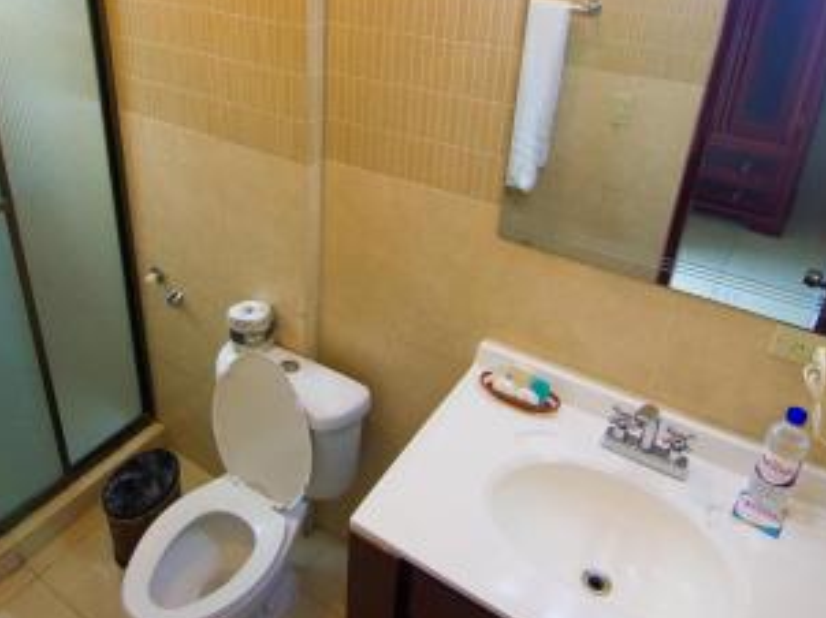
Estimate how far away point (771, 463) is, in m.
1.17
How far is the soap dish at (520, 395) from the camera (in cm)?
143.5
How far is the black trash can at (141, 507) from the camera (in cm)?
214.8
